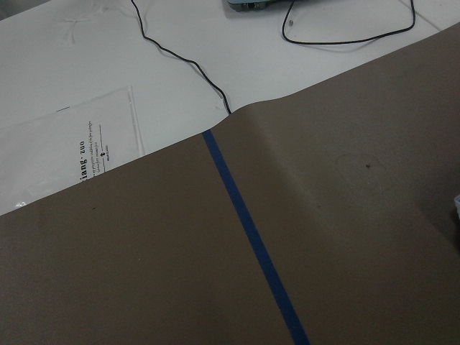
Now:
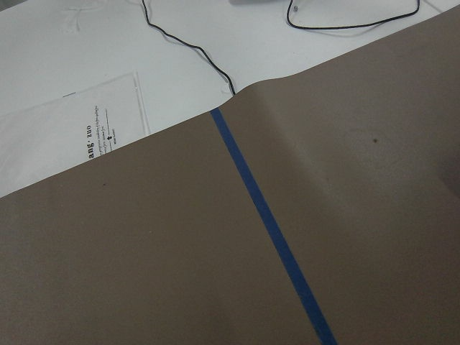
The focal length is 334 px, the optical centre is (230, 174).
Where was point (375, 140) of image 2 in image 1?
[368, 166]
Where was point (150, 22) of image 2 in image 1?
[145, 35]
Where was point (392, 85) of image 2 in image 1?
[385, 109]
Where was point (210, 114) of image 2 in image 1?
[202, 136]
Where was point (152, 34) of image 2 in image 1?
[146, 47]
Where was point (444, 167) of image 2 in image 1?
[437, 195]
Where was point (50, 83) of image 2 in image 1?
[44, 97]
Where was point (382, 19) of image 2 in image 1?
[377, 34]
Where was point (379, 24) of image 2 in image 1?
[375, 39]
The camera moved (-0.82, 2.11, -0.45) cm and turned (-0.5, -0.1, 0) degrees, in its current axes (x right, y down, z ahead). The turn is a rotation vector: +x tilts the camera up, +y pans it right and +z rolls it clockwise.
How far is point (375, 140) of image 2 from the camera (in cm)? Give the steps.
In image 1: (368, 166)
Lens distortion: small
Corrected for the turn = (368, 166) rotated by (0.5, 0.1, 0) degrees = (369, 163)
Disparity in y = 163 − 140 = 23 px
Pixels from centre = 163 − 174 = -11 px
Depth = (focal length × move down − pixels from centre × move ahead) ÷ disparity = (334 × 2.11 − (-11) × (-0.45)) ÷ 23 = (704.74 − 4.95) ÷ 23 = 699.79 ÷ 23 = 30.4 cm
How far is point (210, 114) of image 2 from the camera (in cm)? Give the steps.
In image 1: (202, 136)
Lens distortion: small
Corrected for the turn = (202, 136) rotated by (0.5, 0.1, 0) degrees = (203, 133)
Disparity in y = 133 − 114 = 19 px
Pixels from centre = 133 − 174 = -41 px
Depth = (focal length × move down − pixels from centre × move ahead) ÷ disparity = (334 × 2.11 − (-41) × (-0.45)) ÷ 19 = (704.74 − 18.45) ÷ 19 = 686.29 ÷ 19 = 36.1 cm
